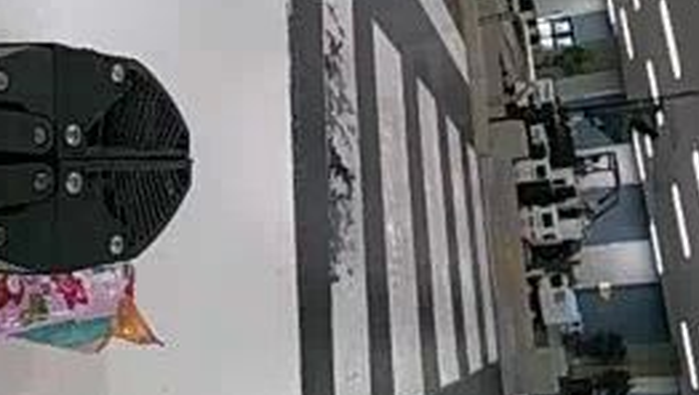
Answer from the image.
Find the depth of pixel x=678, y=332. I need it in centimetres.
Approximately 1221.0 centimetres.
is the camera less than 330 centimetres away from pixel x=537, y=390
No
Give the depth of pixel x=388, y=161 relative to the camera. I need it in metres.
Roughly 3.473 metres from the viewpoint.
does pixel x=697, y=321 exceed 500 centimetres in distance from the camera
Yes
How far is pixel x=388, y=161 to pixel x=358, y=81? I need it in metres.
Straight line: 0.565 metres.
